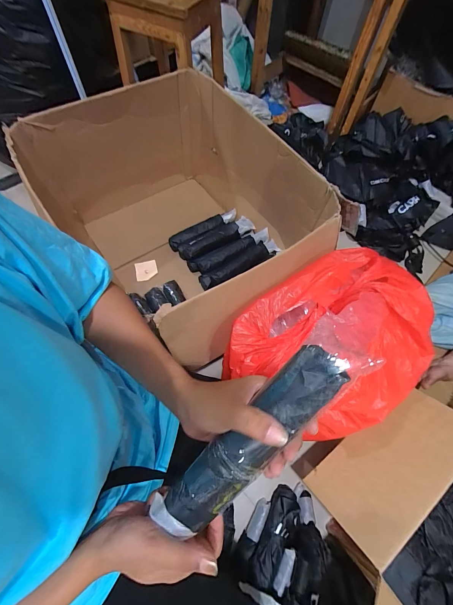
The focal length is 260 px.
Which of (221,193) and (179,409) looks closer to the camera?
(179,409)

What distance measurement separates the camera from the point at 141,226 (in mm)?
1160

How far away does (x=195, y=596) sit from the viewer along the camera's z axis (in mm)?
429

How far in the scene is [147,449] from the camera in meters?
0.429

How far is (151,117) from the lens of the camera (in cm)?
91.1

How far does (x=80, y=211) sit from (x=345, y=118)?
113.3 centimetres

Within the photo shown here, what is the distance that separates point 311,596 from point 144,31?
4.774ft

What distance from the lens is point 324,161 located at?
1.220m

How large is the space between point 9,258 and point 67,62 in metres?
1.016

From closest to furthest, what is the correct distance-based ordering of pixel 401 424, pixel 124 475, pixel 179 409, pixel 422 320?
1. pixel 179 409
2. pixel 124 475
3. pixel 422 320
4. pixel 401 424

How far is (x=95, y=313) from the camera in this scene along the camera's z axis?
1.235ft

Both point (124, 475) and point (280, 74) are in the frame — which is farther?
point (280, 74)

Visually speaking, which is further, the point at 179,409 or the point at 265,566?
the point at 265,566

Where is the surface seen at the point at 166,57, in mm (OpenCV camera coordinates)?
(-257, -1056, 1200)

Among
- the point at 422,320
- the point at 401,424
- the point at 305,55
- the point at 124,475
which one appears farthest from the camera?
the point at 305,55

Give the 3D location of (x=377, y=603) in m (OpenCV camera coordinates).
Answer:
(0.241, 0.480, 0.393)

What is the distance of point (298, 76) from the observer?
1330 millimetres

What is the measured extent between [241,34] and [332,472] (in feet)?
5.941

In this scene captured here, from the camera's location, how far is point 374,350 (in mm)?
505

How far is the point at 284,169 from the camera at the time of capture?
0.786 metres

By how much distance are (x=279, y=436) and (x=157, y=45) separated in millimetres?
1511

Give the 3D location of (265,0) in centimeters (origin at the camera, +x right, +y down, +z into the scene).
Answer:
(14.6, -112.1, 102.6)

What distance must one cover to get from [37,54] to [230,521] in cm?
140.8
